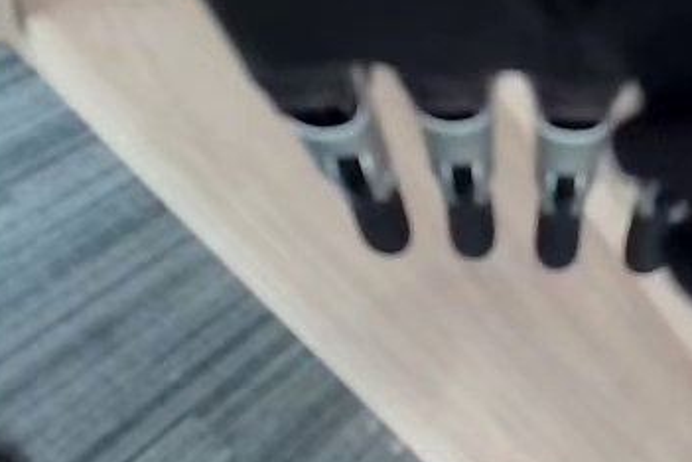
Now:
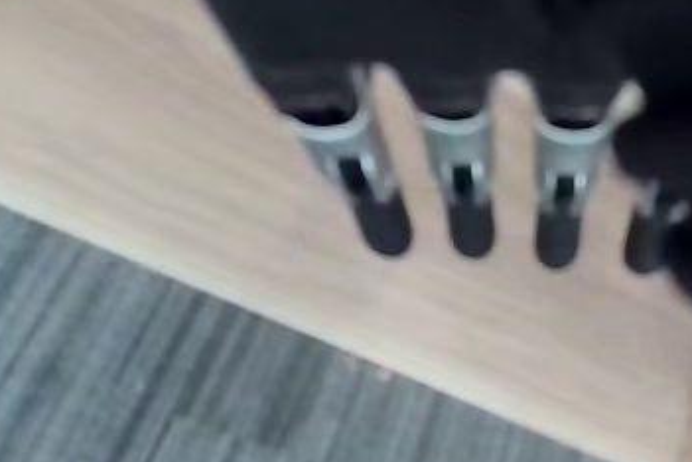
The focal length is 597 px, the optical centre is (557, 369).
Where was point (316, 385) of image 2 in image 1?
[331, 433]
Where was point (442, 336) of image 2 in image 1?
[465, 431]
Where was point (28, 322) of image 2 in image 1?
[106, 281]
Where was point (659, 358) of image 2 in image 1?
out of view
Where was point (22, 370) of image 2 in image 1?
[79, 320]
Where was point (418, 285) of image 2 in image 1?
[463, 377]
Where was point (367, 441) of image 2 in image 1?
out of view
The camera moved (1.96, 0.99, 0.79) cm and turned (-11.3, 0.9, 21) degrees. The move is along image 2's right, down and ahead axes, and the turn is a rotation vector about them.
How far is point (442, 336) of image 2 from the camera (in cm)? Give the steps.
In image 1: (465, 431)
Lens distortion: small
With the camera's turn undone = (465, 431) rotated by (11.3, -0.9, -21) degrees = (463, 346)
Parallax in x = 463 - 442 = 21 px
Pixels from centre = 463 - 557 = -94 px
Depth = (focal length · move right - pixels from centre · move ahead) / parallax = (597 · 1.96 - (-94) · 0.79) / 21 = (1170.12 - (-74.26)) / 21 = 1244.38 / 21 = 59.3 cm
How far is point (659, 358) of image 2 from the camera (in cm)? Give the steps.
In image 1: out of view, so can't triangulate
Estimated depth ≈ 71.2 cm
